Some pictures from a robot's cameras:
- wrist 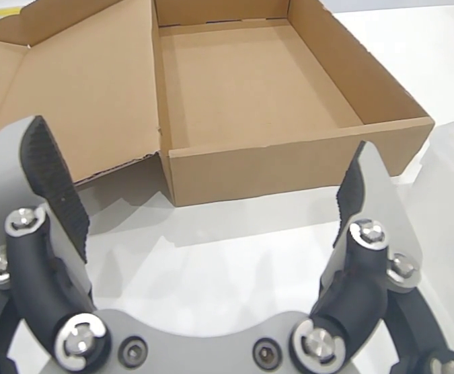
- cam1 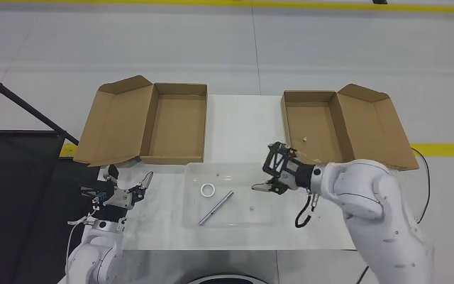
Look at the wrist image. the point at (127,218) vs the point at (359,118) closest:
the point at (127,218)
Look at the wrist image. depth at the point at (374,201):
0.100 metres
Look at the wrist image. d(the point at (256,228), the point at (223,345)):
0.205 metres
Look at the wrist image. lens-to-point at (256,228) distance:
0.272 metres
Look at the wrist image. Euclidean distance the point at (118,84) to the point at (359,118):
0.254 metres
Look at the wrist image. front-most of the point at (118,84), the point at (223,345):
the point at (223,345)
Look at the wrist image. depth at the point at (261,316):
0.235 metres
